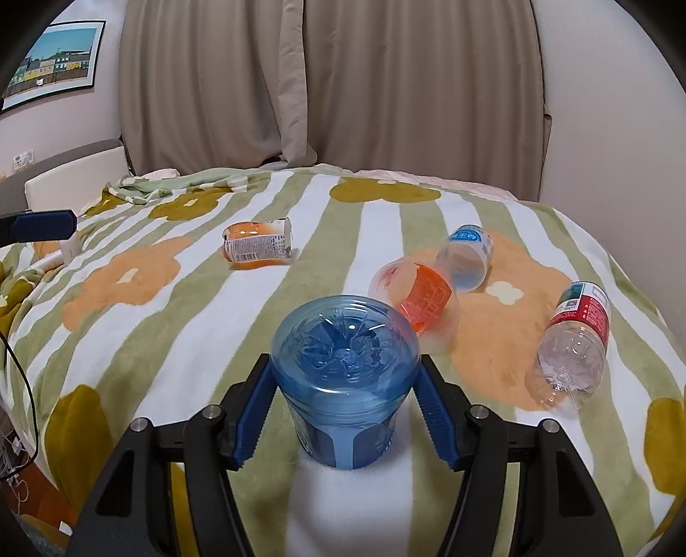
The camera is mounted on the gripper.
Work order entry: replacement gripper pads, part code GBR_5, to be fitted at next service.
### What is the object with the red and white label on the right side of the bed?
It looks like a clear plastic bottle or container lying on its side.

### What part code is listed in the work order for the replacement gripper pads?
GBR_5

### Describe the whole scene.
A black and blue gripper is around a translucent blue plastic container above a bed with a striped, flowered cover. Several other clear plastic containers with labels lie on the bed. Behind it are closed greyish-brown curtains and a framed picture on the wall.

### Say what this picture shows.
A robot-style gripper reaches around a plastic container on a patterned bed, with other plastic containers scattered nearby.

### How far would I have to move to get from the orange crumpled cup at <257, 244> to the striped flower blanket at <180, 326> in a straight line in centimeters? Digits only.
12.4

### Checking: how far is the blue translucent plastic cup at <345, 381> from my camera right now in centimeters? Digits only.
8.5

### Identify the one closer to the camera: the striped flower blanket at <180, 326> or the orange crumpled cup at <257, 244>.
striped flower blanket

